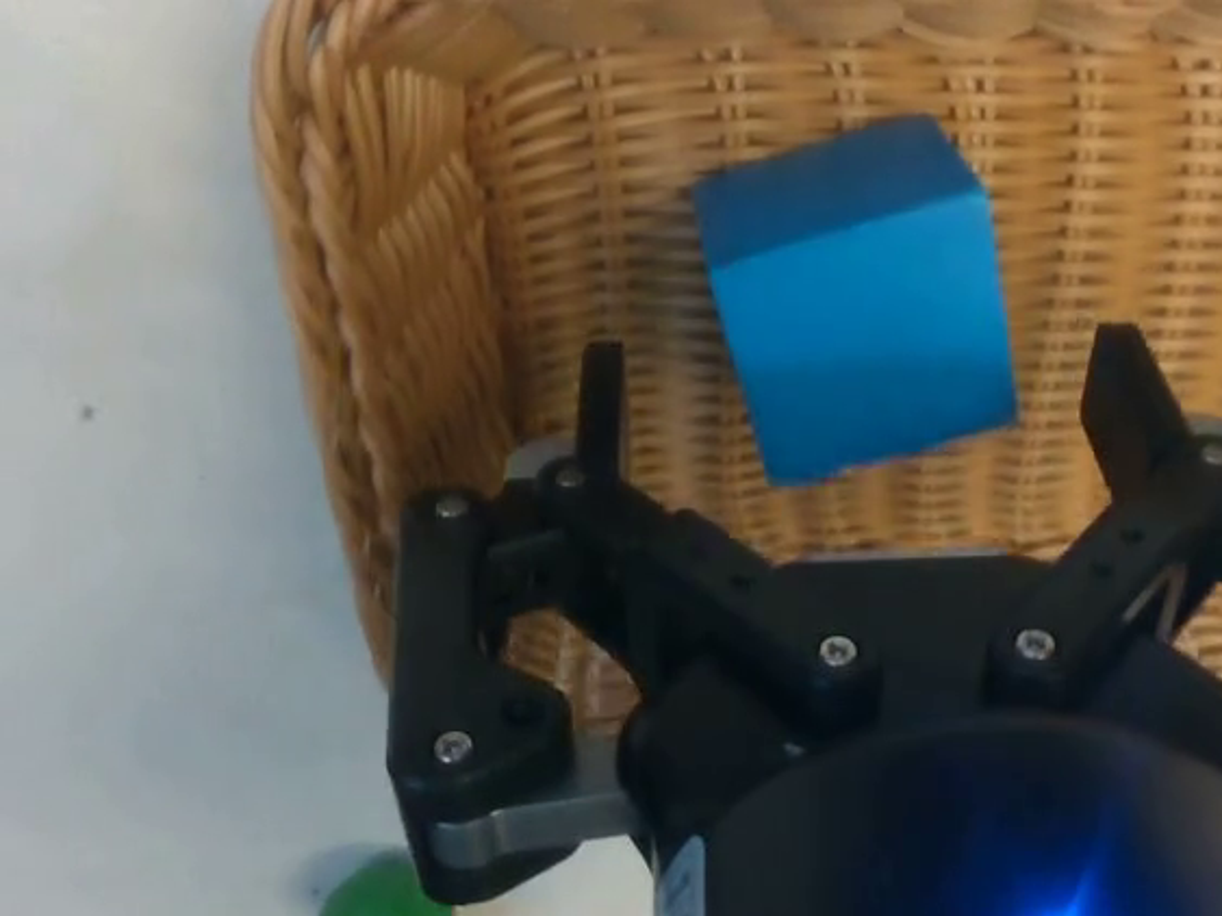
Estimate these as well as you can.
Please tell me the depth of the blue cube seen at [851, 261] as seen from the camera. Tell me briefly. It's 231 mm away.
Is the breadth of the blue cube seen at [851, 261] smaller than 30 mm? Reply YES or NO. NO
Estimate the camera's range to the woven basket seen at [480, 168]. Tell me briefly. Depth: 273 mm.
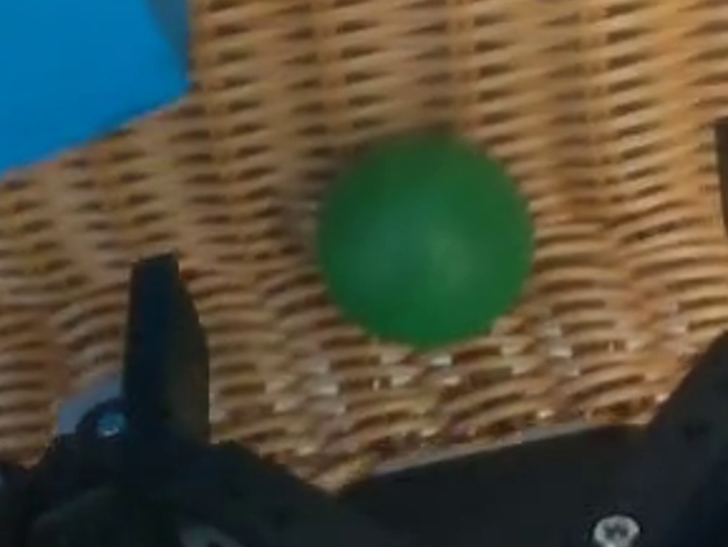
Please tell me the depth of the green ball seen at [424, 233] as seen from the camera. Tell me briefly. It's 296 mm away.
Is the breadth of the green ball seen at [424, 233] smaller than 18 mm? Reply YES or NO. NO
